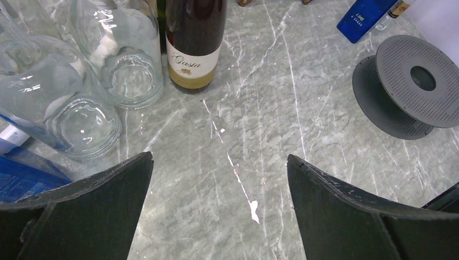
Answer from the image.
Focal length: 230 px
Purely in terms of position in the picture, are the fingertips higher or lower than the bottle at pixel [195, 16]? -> lower
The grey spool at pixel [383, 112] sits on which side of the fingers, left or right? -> right
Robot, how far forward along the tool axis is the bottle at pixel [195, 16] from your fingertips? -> about 17.3 centimeters
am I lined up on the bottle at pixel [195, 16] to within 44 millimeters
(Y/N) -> Y
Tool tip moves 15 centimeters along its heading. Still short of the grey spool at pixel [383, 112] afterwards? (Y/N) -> Y
